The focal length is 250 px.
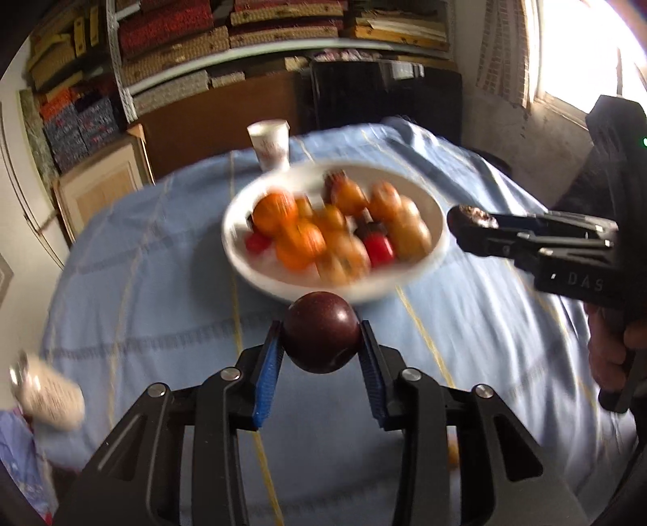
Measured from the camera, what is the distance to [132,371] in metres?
0.182

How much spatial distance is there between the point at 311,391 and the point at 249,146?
1225 millimetres

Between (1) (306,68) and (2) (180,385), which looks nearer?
(2) (180,385)

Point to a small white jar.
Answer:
(46,395)

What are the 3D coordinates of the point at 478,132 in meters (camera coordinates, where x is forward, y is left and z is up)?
(1.189, -1.022, 0.868)

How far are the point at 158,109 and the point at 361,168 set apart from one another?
113.7cm

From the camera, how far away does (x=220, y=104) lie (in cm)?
93.1

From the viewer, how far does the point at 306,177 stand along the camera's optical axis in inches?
14.04

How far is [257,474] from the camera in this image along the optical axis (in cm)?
13.0

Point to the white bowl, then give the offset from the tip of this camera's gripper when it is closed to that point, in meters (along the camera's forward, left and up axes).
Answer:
[438,242], offset (0.099, -0.119, 0.059)

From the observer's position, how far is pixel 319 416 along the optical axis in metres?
0.161

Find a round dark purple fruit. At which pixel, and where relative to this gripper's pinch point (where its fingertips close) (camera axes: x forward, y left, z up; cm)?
(321, 331), offset (-3.1, -0.1, 0.8)

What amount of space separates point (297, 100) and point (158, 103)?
0.707 meters

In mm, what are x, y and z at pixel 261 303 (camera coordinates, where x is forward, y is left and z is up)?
(234, 56, -35)

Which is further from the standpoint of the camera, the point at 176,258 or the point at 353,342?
the point at 176,258

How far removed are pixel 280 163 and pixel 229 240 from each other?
235mm

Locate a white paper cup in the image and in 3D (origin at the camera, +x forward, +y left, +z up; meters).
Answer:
[268, 144], at (0.385, 0.088, 0.210)

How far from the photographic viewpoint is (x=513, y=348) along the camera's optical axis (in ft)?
0.576

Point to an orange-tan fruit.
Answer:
(452, 452)

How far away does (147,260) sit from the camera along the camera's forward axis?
290mm

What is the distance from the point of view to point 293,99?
102.2cm

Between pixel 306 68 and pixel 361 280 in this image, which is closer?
pixel 361 280
